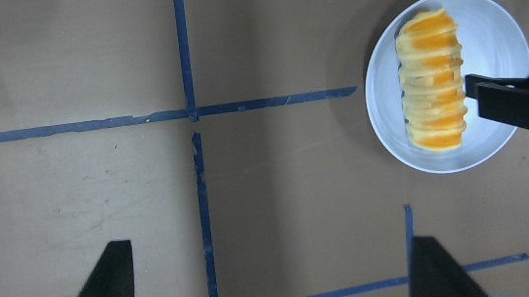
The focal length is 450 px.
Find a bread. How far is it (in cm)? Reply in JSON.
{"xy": [430, 96], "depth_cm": 47.4}
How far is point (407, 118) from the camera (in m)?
0.50
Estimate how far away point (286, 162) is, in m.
0.51
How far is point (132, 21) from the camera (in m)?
0.46
